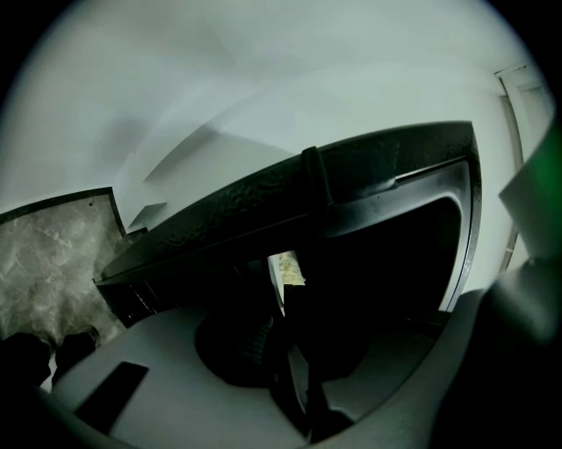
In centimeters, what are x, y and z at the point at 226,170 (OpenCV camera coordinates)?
(-16.9, -16.2, 38.5)

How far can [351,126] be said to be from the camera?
0.953 feet

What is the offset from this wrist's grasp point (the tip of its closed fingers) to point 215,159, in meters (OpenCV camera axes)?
(-0.214, -0.255, 0.268)

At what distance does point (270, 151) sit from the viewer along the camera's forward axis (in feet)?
1.142

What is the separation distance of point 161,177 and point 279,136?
49.8 centimetres

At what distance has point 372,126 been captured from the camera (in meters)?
0.279

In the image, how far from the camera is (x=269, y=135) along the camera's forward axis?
334 mm

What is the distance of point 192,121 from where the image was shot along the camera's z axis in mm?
306

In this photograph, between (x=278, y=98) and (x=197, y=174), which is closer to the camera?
(x=278, y=98)

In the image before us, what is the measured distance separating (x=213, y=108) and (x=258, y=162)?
0.218 m

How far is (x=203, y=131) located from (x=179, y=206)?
0.302 metres

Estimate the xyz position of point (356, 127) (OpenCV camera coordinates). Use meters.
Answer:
(0.212, -0.260, 0.289)

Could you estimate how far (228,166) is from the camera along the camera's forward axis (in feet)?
1.245

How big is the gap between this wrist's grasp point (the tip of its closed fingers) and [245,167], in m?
0.358

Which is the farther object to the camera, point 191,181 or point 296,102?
point 191,181

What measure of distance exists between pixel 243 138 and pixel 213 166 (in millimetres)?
132

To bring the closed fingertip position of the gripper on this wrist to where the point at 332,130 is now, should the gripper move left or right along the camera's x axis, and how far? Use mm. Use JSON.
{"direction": "right", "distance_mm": 134}

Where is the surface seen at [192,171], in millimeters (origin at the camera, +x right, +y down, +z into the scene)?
(-306, -178, 402)

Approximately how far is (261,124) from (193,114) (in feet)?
0.726

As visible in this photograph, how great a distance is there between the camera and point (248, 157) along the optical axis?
363 mm

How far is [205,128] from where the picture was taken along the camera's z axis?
330 mm

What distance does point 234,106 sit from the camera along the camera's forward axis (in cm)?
29.7

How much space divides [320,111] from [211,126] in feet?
1.057
